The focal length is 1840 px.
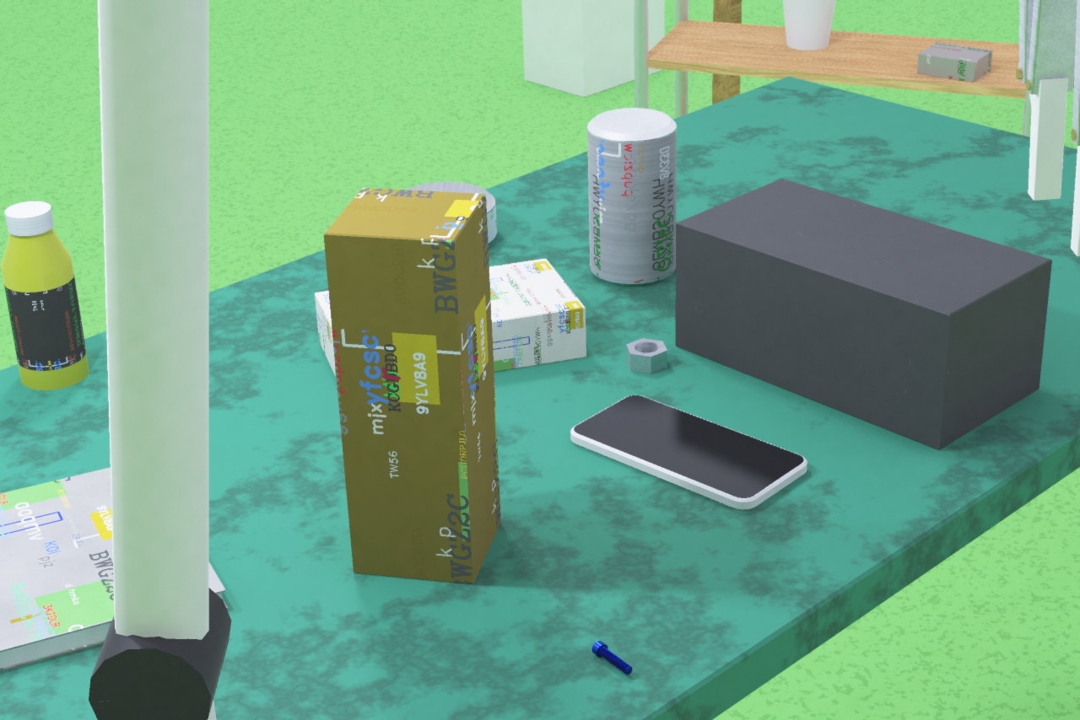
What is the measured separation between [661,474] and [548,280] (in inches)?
9.15

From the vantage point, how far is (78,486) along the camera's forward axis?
1.123 m

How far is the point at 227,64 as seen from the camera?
458.4cm

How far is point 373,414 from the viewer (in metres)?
0.999

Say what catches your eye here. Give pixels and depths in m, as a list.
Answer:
- box [415, 381]: 0.984 m
- nut [646, 356]: 1.258 m

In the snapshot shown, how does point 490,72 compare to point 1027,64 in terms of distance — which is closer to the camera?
point 1027,64

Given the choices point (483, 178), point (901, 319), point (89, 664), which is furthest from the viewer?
point (483, 178)

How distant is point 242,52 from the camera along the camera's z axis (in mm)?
4671

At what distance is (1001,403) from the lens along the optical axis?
3.920 ft

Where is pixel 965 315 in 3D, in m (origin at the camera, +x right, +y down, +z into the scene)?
(0.260, -0.027, 1.127)

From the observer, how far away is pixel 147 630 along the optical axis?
2.555 ft

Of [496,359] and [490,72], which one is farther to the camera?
[490,72]

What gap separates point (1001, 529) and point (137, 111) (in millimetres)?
2047

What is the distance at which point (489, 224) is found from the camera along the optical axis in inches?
57.60

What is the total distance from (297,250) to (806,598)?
258.1cm

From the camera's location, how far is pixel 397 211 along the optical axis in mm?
981

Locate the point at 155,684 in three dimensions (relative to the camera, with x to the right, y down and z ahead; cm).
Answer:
(-16.3, 13.7, 78.1)

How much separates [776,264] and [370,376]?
333 mm
